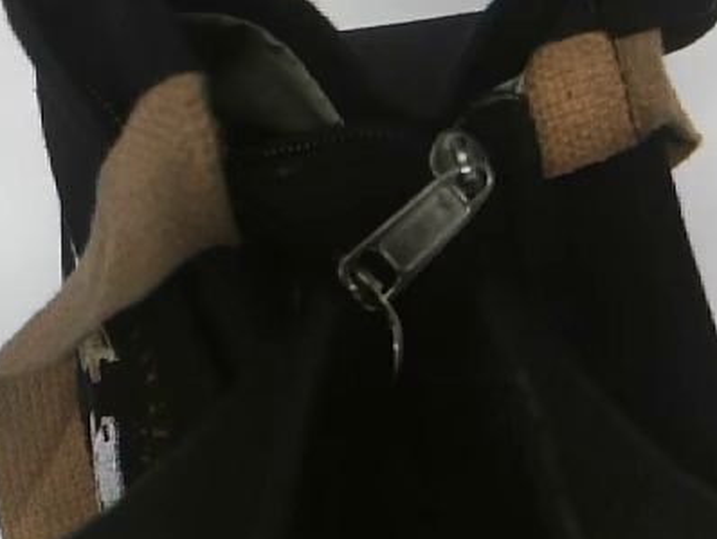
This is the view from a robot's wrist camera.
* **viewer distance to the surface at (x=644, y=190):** 12.0 centimeters
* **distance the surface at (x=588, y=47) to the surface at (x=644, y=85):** 1.0 centimeters
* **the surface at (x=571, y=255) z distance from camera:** 12.4 centimeters
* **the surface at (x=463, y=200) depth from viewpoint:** 11.7 centimeters
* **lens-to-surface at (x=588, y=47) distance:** 12.2 centimeters
